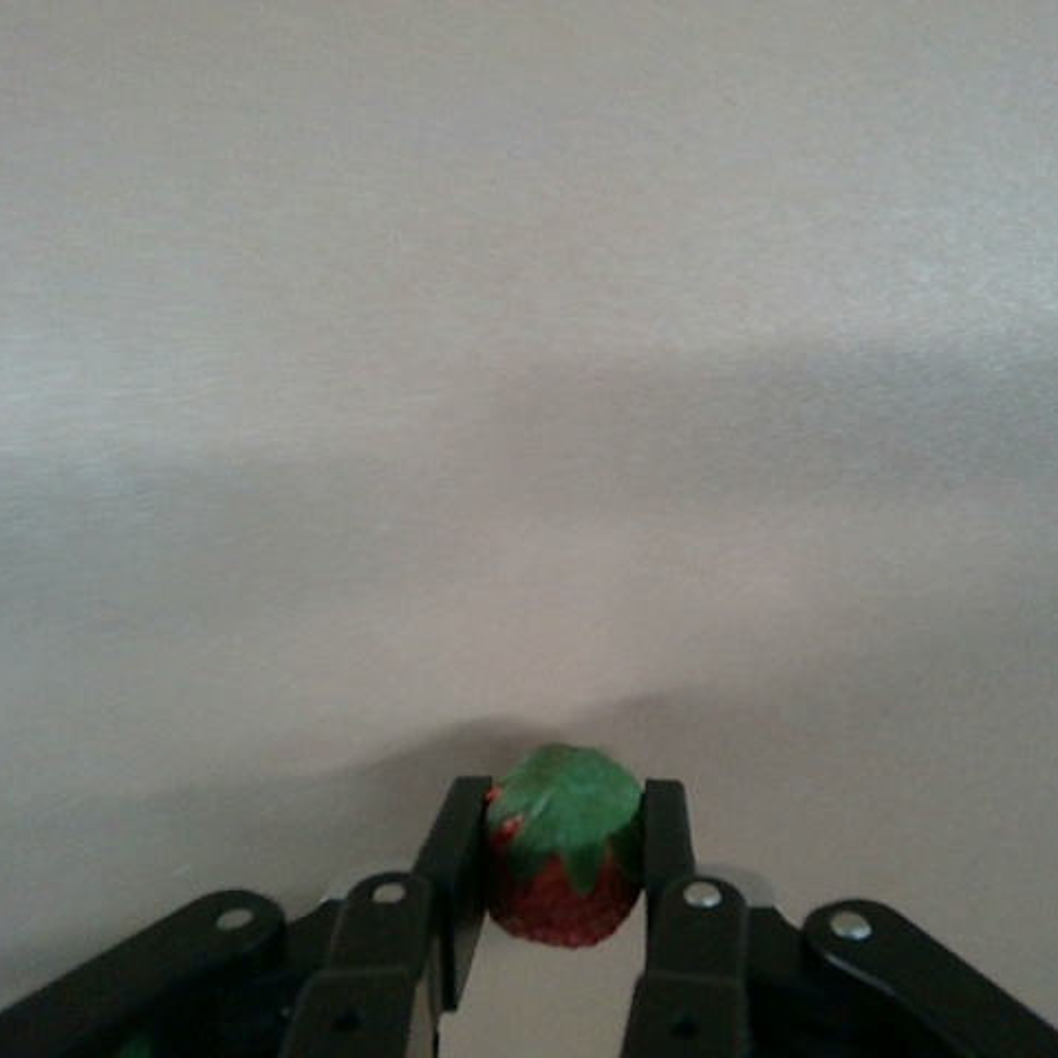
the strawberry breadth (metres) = 0.026
